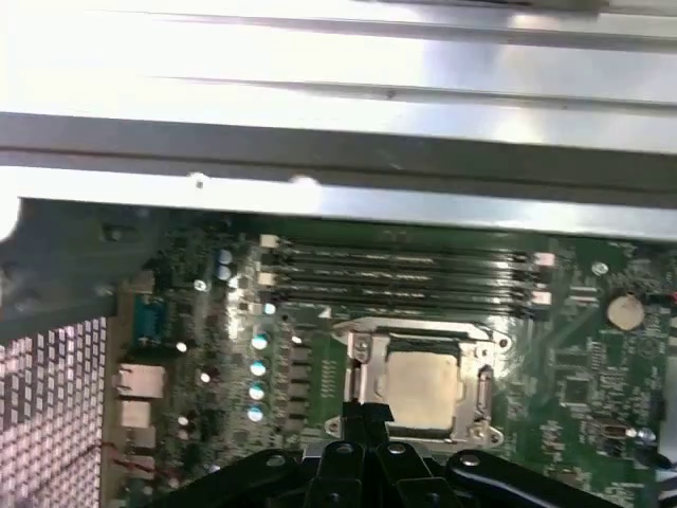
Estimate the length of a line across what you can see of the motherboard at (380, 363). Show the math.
Actual size ≈ 30.9 cm
Edge pixels: (130, 349), (664, 380)
Size in the image = √((664 − 130)² + (380 − 349)²) = 535 px
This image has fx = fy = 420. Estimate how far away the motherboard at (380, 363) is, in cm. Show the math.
Depth = focal length × actual size ÷ size in the image = 420 × 30.9 ÷ 535 = 24.3 cm
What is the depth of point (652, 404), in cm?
24.3
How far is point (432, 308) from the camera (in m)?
0.242
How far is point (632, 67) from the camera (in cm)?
25.9
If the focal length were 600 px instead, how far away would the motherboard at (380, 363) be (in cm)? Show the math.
Depth = focal length × actual size ÷ size in the image = 600 × 30.9 ÷ 535 = 34.7 cm
